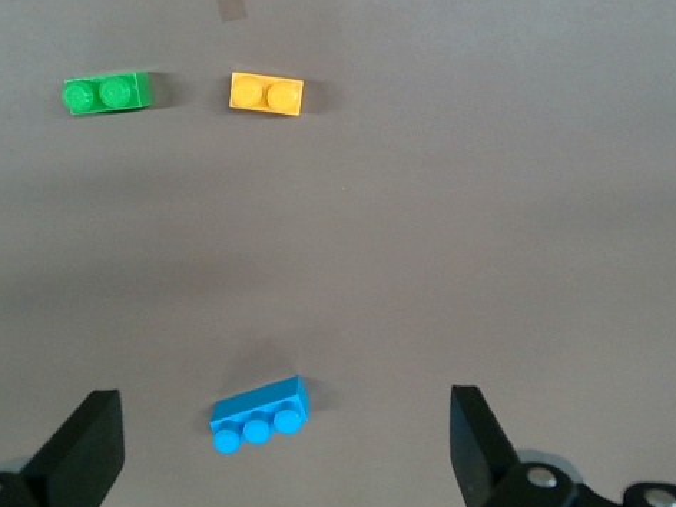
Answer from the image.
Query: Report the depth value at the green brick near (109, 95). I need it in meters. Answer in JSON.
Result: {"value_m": 0.468}
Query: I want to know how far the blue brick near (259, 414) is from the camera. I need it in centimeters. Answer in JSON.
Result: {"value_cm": 54.8}
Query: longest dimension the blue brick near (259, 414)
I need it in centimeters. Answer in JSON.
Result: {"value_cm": 10.1}
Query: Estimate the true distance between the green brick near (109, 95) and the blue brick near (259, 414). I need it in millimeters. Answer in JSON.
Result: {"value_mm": 335}
